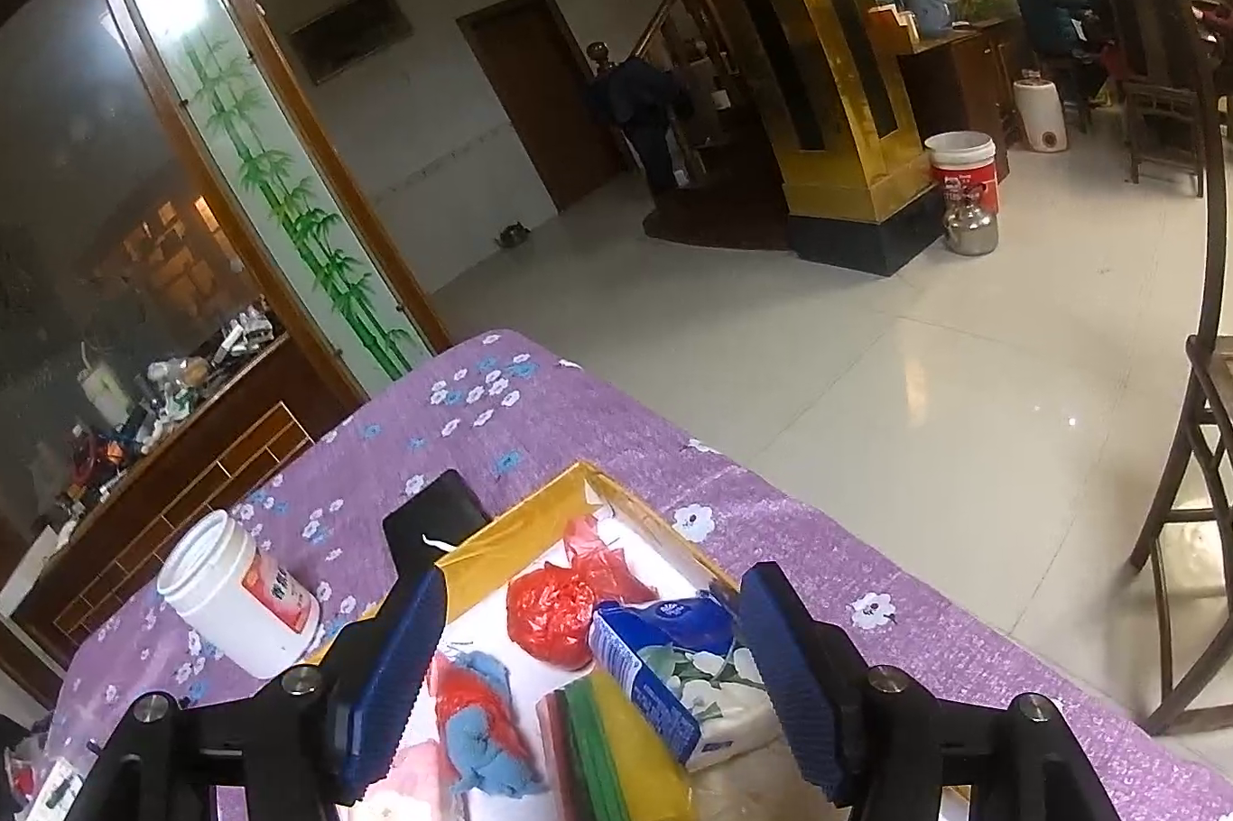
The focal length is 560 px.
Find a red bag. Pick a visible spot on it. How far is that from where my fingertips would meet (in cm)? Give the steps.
Where the fingertips would meet: at (590, 575), depth: about 12.9 cm
Red bag: at (551, 600), depth: about 24.1 cm
Forward = object depth - fingertip depth = 24.1 - 12.9 = 11.2 cm
Right of the fingertips: about -1.6 cm
Down from the fingertips: about 4.4 cm
Total distance = sqrt(forward^2 + right^2 + down^2) = sqrt(11.2^2 + (-1.6)^2 + 4.4^2) = 12.1 cm
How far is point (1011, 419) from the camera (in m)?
1.064
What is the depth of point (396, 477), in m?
0.488
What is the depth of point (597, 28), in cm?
391.6
